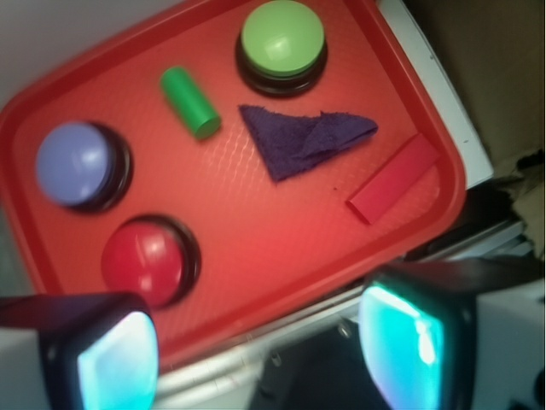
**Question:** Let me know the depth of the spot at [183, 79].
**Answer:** Approx. 254 millimeters

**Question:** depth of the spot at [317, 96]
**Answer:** Approx. 266 millimeters

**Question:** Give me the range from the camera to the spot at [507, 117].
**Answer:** Approx. 231 millimeters

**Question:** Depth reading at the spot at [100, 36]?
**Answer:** Approx. 266 millimeters

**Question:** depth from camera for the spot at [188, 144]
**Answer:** Approx. 270 millimeters

